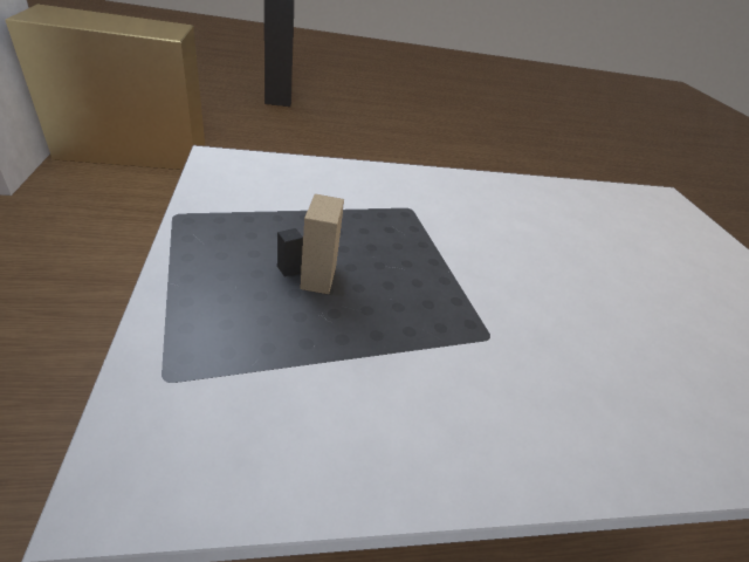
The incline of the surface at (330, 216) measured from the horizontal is 1 deg.
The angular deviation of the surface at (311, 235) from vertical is 0 deg.
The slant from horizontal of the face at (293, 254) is 90 deg.
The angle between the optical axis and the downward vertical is 50 deg.
